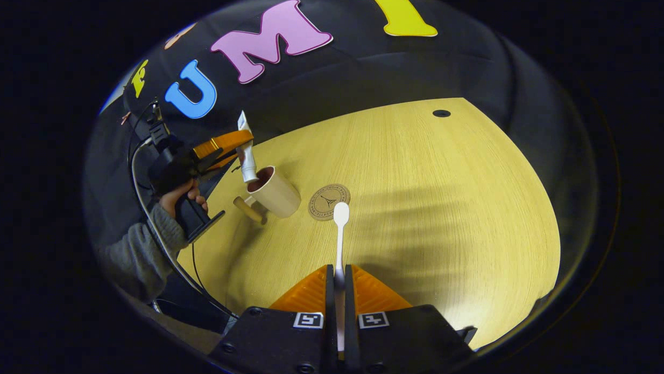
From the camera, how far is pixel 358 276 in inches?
4.57

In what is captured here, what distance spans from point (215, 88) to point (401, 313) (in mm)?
827

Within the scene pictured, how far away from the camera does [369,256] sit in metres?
0.219

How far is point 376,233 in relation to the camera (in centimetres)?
24.2

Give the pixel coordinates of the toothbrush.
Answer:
(339, 230)

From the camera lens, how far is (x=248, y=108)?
583mm

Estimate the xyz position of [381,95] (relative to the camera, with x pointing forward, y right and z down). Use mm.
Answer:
(503, 169, -361)

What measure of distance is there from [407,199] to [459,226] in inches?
3.96

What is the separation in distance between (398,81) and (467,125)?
28.4 cm

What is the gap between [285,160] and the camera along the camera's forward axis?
0.554 meters

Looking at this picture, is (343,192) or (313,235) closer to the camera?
(313,235)

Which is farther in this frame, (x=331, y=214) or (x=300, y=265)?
(x=331, y=214)

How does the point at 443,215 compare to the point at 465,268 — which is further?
the point at 443,215

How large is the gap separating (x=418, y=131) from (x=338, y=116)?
1.169 feet

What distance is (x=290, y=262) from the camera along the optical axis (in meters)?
0.269

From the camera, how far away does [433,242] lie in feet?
0.618

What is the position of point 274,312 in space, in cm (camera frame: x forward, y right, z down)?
(6.1, -2.9, 7.1)

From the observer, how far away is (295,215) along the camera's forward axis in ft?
1.149
